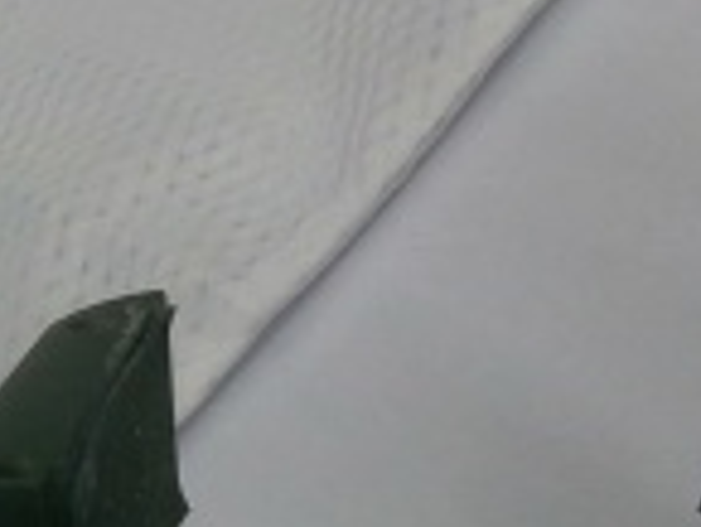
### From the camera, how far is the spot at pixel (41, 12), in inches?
Around 11 in.

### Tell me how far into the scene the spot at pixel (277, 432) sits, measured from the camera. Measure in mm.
Roughly 180 mm.

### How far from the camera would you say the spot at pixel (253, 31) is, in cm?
The camera is 25 cm from the spot at pixel (253, 31).

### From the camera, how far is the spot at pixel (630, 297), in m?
0.18 m.

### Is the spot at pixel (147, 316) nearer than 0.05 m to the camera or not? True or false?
false

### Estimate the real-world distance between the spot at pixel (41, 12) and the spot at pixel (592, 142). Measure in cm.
Just about 15 cm.

